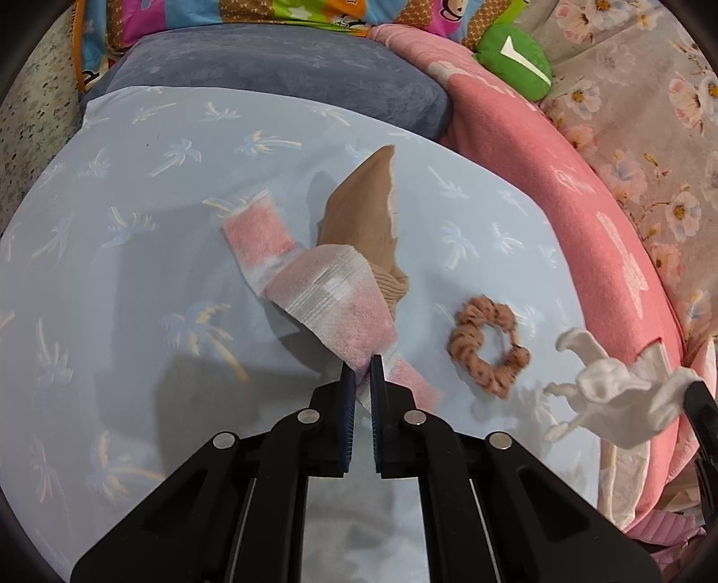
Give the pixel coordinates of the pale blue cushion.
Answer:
(135, 180)

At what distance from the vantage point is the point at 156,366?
0.110 meters

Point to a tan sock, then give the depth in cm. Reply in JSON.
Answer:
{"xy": [364, 220], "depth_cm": 14.2}

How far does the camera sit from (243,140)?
7.85 inches

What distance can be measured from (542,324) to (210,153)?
0.342 metres

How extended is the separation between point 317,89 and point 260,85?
0.105 metres

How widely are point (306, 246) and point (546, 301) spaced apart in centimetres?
24.8

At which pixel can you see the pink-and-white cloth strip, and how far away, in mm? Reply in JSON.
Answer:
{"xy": [332, 292], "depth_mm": 117}

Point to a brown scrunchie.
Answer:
(487, 354)

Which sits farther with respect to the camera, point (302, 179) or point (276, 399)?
point (302, 179)

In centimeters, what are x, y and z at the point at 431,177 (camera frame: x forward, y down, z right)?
(26.1, -11.9, 6.8)

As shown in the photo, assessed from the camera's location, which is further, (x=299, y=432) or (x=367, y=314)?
(x=367, y=314)

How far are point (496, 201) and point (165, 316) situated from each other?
0.344m

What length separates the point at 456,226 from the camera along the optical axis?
240 mm

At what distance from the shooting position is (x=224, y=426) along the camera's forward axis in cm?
11.2

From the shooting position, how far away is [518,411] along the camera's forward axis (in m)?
0.178

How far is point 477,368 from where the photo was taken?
167mm

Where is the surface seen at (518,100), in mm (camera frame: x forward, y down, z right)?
(590, -590, 469)

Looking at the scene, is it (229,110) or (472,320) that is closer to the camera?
(472,320)

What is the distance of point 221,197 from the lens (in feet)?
0.548

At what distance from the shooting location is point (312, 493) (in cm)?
11.1
